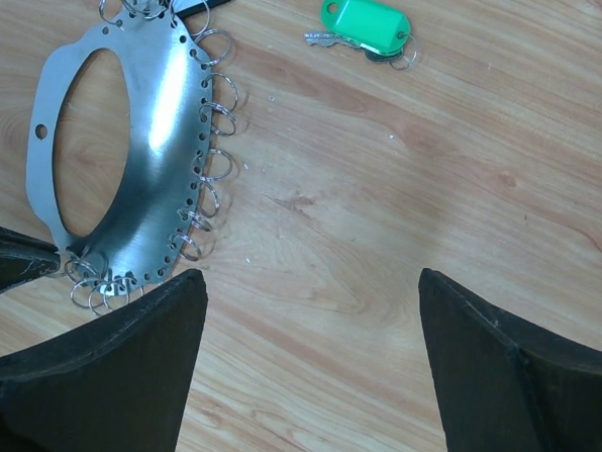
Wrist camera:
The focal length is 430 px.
Can you tell how far the spot at pixel [398, 92] is from the camera?
A: 228.7 centimetres
B: 105.8 centimetres
C: 22.6 centimetres
D: 48.9 centimetres
C
Of the spot at pixel [10, 167] and the spot at pixel [429, 151], which sits deeper in the scene?
A: the spot at pixel [429, 151]
B: the spot at pixel [10, 167]
B
Which sits closer to the camera, the spot at pixel [273, 422] or the spot at pixel [441, 206], in this frame?
A: the spot at pixel [273, 422]
B: the spot at pixel [441, 206]
B
Tell which is farther away: the spot at pixel [93, 274] or the spot at pixel [408, 230].
A: the spot at pixel [408, 230]
B: the spot at pixel [93, 274]
B
From the spot at pixel [398, 92], how far is the spot at pixel [10, 167]?
A: 24.5 centimetres
B: 47.6 centimetres
A
how far away is the spot at pixel [93, 274] from the spot at pixel [441, 206]
A: 21.5 centimetres
B: 35.7 centimetres
A
